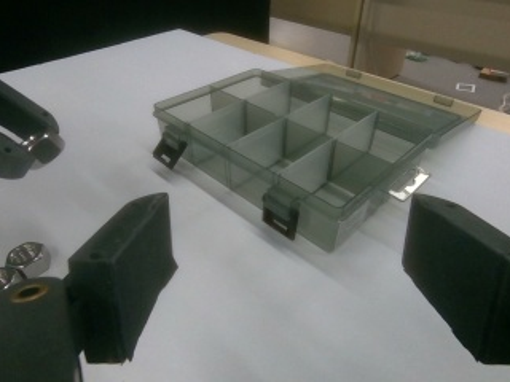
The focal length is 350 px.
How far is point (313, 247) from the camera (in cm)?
23.2
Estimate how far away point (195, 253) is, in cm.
22.8
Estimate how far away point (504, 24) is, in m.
1.318
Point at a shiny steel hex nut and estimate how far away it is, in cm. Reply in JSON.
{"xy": [29, 258], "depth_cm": 21.0}
